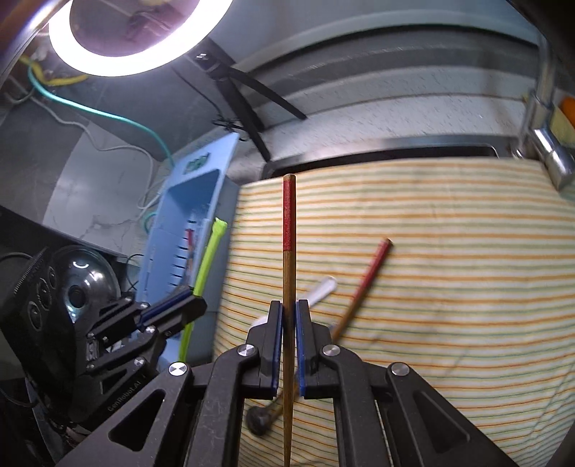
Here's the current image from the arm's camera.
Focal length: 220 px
depth from camera for the spot at pixel (x=431, y=119)
Measure in inches. Use a full sentence. From where the picture was taken, the spot at pixel (x=431, y=119) is about 8.6 inches away.
what is distance of the spot at pixel (x=463, y=300) to the camera
Measure in inches. Use a full sentence. From the lens, the spot at pixel (x=463, y=300) is about 5.1 inches away.
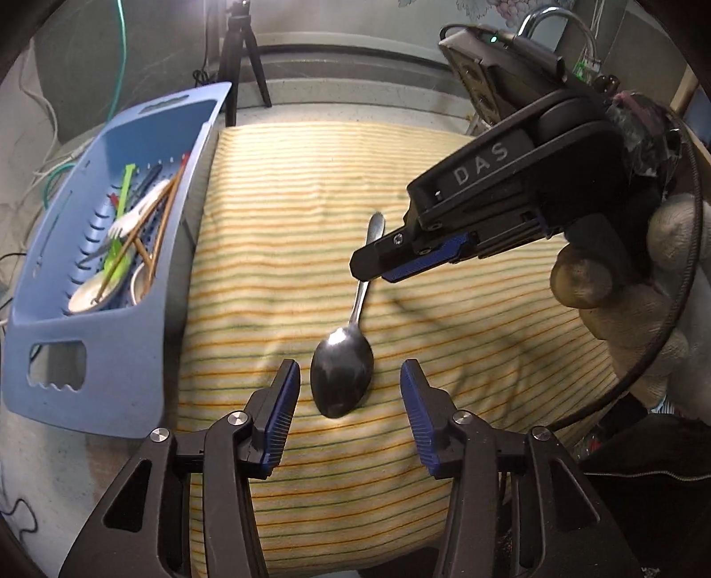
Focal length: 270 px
depth from camera for the spot at pixel (x=403, y=465)
Measure in inches. Use a full sentence. From where the picture was taken, the spot at pixel (x=403, y=465) is about 5.2 inches away.
what is distance of the spot at pixel (x=224, y=383) to the camera
Measure in inches. Use a full sentence. From the lens, the spot at pixel (x=224, y=383) is about 5.4 inches away.
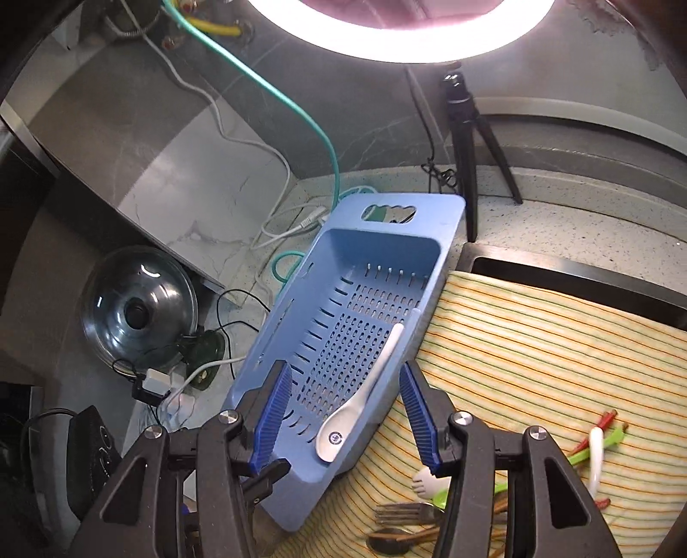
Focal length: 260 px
depth from camera for the spot at pixel (x=475, y=177)
Measure in inches. Use a full sentence. From where the picture was taken, the spot at pixel (x=475, y=177) is about 9.6 inches away.
what is distance of the spot at pixel (x=399, y=287) to the camera
Measure in inches. Use a full sentence. From the lens, the spot at pixel (x=399, y=287) is about 12.8 inches away.
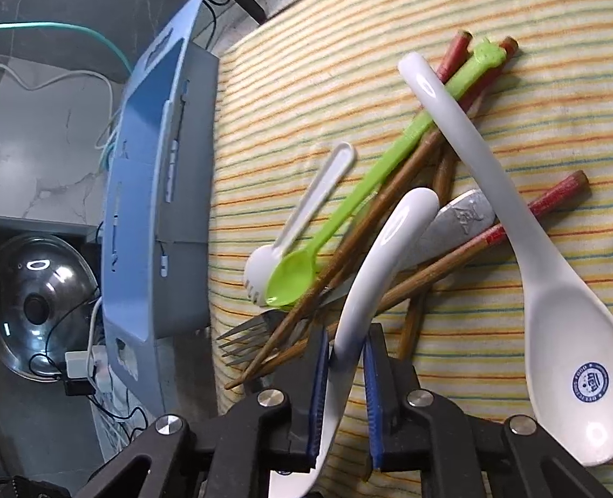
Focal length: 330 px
depth from camera for the spot at pixel (x=499, y=380)
Measure in inches. Use a full sentence. From where the picture was taken, the spot at pixel (x=499, y=380) is about 4.2 inches away.
what is distance of the spot at pixel (x=143, y=211) to the camera
Measure in inches. Use a full sentence. From the lens, the spot at pixel (x=143, y=211) is about 14.3 inches away.
